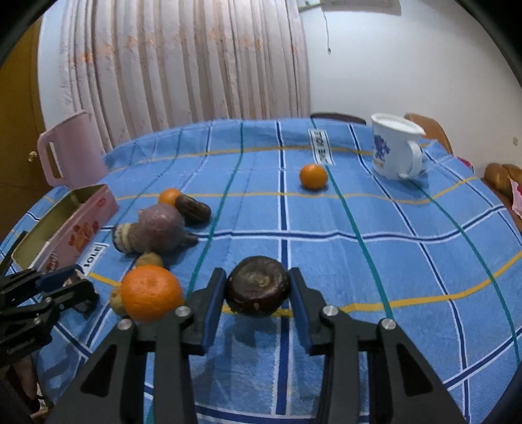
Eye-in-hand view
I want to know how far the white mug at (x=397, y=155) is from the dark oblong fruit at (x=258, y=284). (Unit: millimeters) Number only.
299
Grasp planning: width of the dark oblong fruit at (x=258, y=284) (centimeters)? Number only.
3.5
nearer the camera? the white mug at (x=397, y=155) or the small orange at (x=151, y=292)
small orange
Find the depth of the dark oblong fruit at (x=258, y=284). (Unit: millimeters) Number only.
103
